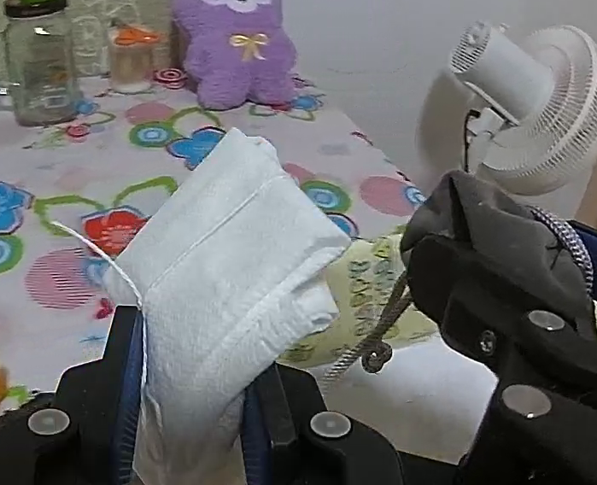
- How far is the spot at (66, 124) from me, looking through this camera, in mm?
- Maybe 522 mm.
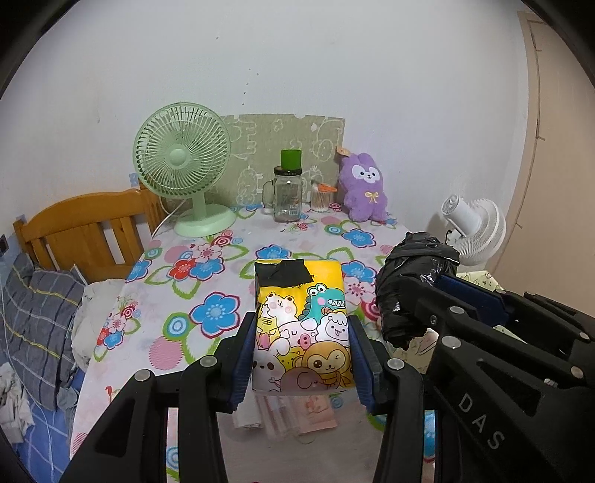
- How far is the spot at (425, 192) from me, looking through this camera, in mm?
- Maybe 770 mm.
